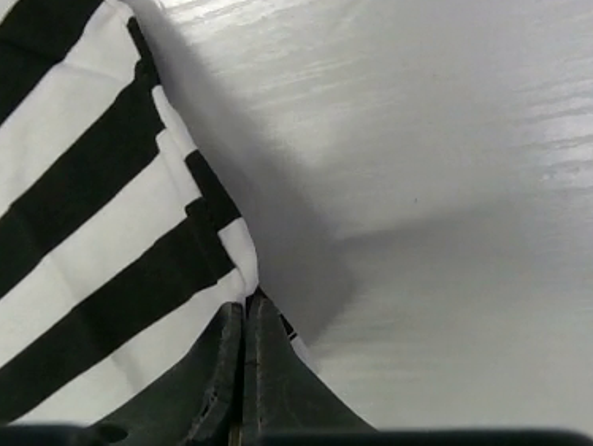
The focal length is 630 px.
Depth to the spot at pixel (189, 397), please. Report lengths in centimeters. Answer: 8.6 cm
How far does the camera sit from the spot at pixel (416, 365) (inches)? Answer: 6.8 in
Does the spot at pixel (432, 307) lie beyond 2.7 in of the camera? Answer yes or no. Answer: Yes
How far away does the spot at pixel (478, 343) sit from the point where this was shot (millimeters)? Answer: 167 mm
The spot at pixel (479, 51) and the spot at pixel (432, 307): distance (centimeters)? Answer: 6.6 cm
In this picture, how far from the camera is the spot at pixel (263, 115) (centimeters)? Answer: 16.1 cm
